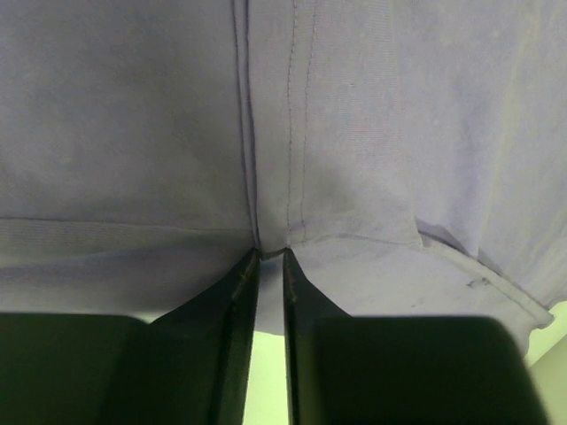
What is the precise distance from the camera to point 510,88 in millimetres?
168

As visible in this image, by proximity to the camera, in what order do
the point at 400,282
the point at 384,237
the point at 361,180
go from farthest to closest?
the point at 400,282 > the point at 384,237 > the point at 361,180

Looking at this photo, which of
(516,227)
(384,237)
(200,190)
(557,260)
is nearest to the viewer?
(200,190)

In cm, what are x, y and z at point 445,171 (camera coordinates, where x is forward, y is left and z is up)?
(18.2, -8.5, 2.3)

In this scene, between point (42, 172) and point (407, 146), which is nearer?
point (42, 172)

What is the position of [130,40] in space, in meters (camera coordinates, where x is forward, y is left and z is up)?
(0.088, 0.039, 0.045)

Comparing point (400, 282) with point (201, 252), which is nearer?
point (201, 252)

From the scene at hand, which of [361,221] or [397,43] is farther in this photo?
[361,221]

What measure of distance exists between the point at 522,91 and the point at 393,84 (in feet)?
0.293

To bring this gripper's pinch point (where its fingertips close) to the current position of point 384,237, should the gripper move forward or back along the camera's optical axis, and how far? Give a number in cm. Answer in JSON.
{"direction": "forward", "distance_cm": 2.9}

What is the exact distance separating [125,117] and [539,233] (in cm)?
32.5

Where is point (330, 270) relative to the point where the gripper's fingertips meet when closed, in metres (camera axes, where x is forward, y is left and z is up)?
(0.029, -0.030, -0.011)

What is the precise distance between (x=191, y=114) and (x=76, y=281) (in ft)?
0.227

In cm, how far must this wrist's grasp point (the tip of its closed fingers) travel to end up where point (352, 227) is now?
4.1

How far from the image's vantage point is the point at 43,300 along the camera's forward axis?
0.116m

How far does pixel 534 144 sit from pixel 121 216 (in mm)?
230

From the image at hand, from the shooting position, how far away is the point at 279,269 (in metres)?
0.158

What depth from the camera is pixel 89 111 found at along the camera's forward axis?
91mm

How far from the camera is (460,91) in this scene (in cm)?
15.4

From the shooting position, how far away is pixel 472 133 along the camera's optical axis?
172 mm

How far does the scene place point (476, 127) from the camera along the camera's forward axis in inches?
6.74

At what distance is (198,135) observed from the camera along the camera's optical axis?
0.109 metres

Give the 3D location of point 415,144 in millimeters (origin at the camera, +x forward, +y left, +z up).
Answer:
(159, -60, 33)

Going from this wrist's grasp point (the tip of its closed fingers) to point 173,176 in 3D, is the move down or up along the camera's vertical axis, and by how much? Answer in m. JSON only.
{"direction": "up", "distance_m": 0.029}

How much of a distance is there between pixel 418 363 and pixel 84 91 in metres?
0.097

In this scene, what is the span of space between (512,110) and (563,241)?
225mm

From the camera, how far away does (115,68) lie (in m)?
0.089
